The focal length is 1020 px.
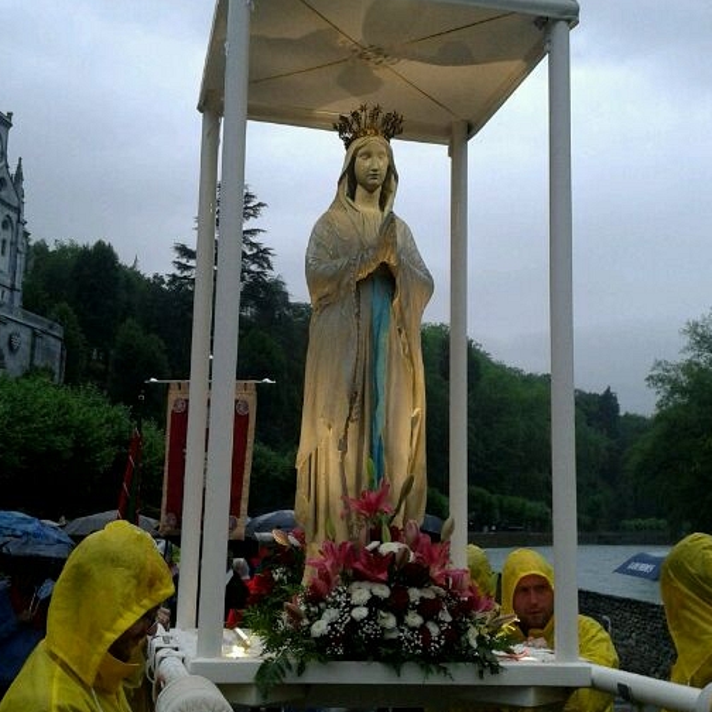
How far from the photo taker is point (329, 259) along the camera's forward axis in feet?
20.8

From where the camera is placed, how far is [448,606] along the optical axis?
4873 millimetres

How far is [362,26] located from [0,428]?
3654 cm

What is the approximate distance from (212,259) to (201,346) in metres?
0.65

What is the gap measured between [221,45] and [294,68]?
0.73 meters

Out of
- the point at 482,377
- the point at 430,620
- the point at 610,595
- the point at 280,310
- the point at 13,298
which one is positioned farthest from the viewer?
the point at 13,298

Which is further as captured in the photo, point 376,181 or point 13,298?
point 13,298

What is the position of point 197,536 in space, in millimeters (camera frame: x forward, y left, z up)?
(6626, 1029, -1166)

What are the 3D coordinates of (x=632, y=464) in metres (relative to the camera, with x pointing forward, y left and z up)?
(37.53, -10.04, -3.93)

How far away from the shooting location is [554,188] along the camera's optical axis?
555cm

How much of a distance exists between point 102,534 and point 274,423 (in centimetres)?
3732

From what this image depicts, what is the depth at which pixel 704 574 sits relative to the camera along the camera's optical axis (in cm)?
351

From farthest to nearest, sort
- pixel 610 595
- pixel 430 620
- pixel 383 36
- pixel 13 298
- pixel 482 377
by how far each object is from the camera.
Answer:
pixel 13 298
pixel 482 377
pixel 610 595
pixel 383 36
pixel 430 620

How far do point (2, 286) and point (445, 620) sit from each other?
245 ft

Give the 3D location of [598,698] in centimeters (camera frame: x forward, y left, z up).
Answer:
(515, -120, -170)

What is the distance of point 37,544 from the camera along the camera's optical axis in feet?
33.1

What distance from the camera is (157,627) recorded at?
581 cm

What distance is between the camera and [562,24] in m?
5.75

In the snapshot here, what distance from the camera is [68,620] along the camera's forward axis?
3328 mm

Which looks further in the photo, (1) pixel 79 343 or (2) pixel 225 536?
(1) pixel 79 343

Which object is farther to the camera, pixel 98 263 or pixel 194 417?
pixel 98 263

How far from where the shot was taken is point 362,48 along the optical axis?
6682 millimetres

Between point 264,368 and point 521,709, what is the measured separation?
3271cm
